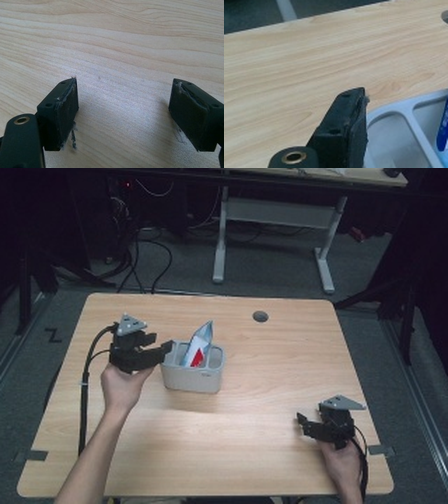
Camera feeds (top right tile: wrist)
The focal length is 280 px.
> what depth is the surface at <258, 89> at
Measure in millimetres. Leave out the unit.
344
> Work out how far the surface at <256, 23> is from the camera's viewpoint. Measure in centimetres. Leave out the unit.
152.0
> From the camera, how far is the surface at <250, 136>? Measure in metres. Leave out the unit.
0.300
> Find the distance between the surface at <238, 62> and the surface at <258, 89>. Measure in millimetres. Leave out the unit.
55
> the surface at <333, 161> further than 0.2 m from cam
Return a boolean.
False
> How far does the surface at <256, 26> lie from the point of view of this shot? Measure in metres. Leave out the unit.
1.509
